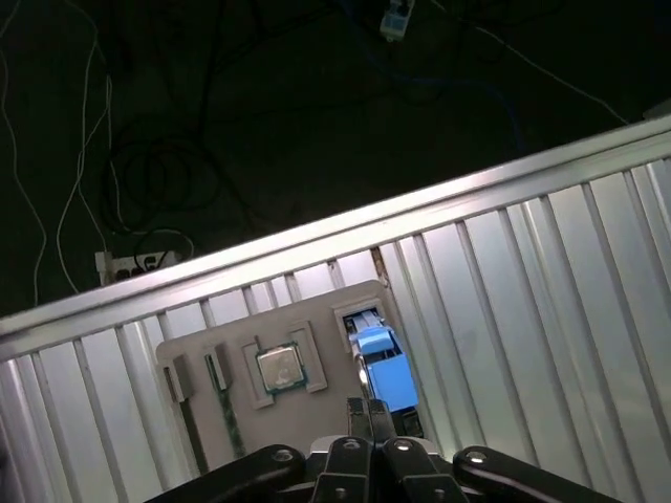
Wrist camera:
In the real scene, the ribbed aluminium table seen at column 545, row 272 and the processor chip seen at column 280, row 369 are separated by 0.25 m, point to point.
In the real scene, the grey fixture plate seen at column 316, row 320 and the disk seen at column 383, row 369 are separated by 0.16 m, point to point.
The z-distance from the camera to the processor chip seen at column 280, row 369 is 0.35 m.
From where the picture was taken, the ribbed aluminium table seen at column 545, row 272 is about 0.37 m away.
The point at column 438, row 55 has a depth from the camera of 1.22 m.
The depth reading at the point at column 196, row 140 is 1.21 m.
